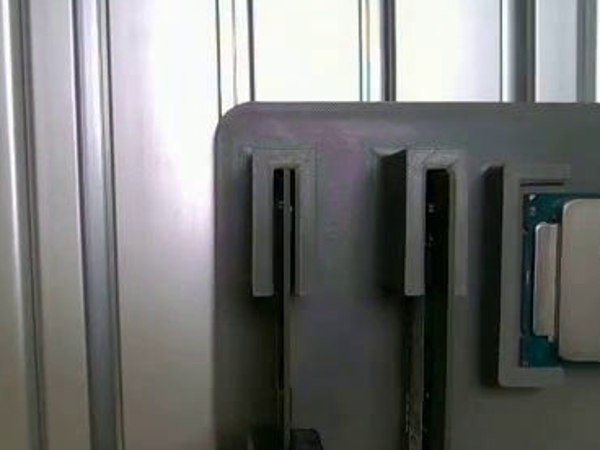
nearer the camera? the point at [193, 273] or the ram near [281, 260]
The ram near [281, 260]
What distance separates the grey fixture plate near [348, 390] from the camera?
174 millimeters
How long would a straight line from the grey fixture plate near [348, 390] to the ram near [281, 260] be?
46 millimeters
